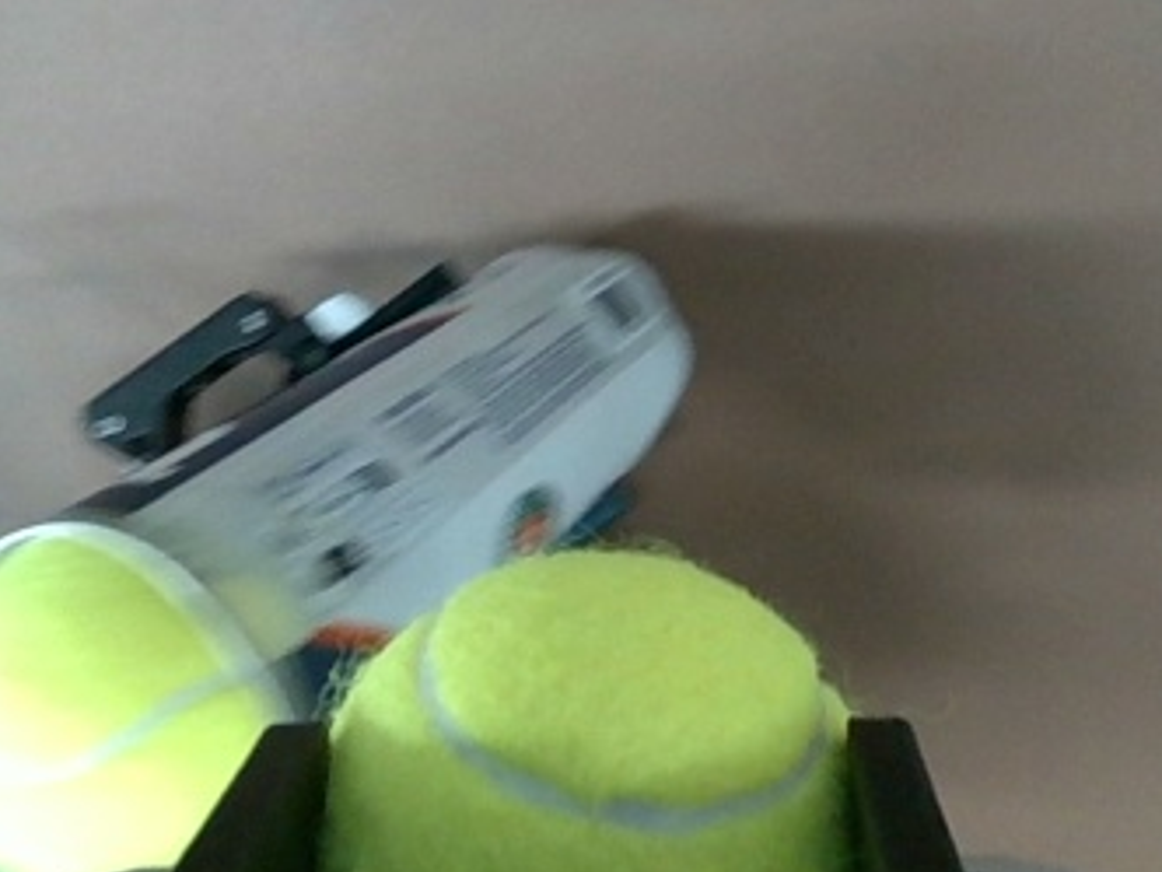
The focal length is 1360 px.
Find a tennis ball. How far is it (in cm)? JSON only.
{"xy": [586, 870], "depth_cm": 12.3}
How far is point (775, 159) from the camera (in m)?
0.393
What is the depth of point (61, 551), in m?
0.234
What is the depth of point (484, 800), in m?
0.126
